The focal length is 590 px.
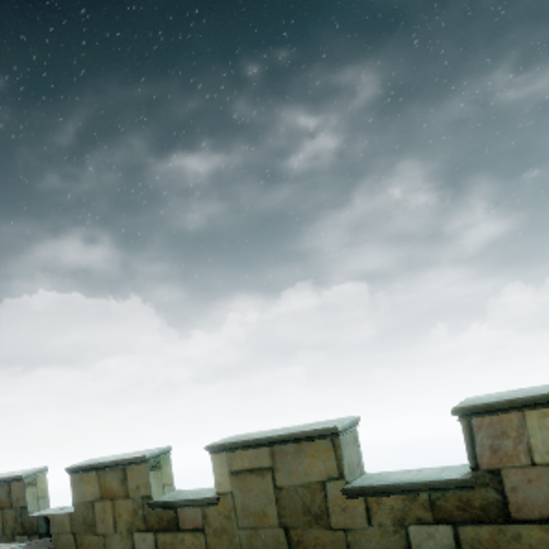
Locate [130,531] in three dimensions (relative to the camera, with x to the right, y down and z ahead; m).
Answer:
(-2.54, 4.58, 9.62)

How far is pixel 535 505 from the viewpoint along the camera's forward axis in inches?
253

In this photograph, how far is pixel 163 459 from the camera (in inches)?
391

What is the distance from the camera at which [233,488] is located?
8552mm

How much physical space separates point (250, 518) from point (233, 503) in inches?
14.1

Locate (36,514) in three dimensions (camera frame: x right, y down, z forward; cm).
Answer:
(-503, 509, 1123)

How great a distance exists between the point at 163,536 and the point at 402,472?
4.18 meters

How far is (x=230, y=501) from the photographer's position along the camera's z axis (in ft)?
28.1

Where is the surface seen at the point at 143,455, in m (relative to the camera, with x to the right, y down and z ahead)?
(-2.27, 3.16, 9.63)

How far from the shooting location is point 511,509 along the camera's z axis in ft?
21.5

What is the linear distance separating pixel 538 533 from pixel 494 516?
440 mm

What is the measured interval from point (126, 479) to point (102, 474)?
675 millimetres

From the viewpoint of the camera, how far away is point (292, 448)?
26.6 ft

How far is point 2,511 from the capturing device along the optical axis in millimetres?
11908

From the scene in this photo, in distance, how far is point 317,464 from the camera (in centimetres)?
787

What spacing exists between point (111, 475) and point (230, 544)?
9.40ft

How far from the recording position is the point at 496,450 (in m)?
6.74
